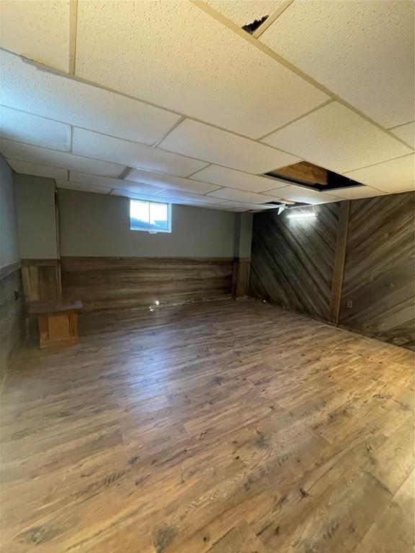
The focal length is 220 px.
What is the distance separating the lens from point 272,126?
1.57 meters

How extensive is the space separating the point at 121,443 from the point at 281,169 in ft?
10.0

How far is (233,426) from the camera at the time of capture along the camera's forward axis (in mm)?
1787

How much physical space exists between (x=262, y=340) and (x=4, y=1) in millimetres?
3645

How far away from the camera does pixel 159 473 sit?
4.60ft

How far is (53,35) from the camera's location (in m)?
0.96

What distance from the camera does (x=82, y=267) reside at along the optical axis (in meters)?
4.20

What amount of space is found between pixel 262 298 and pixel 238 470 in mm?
4510

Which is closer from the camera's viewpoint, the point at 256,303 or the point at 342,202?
the point at 342,202

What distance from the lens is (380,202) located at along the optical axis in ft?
11.5

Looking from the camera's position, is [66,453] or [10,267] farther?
[10,267]

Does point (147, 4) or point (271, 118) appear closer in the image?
point (147, 4)

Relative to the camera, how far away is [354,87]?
1163 mm

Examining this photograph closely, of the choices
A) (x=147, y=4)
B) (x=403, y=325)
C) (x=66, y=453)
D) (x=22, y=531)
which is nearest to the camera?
(x=147, y=4)

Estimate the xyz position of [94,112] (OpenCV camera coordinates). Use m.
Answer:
(-0.76, -1.11, 1.51)

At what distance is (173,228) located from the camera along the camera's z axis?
506cm

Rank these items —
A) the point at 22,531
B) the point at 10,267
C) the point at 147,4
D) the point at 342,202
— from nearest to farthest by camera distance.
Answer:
the point at 147,4 < the point at 22,531 < the point at 10,267 < the point at 342,202

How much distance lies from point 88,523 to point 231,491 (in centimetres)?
77

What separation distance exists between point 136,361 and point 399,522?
243 centimetres

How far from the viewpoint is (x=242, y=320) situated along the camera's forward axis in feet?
14.1

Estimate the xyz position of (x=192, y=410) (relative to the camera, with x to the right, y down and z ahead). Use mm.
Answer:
(-128, 1161, 1931)

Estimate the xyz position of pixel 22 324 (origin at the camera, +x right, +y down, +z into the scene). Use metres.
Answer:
(-2.51, 0.65, 3.03)

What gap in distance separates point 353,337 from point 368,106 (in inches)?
136
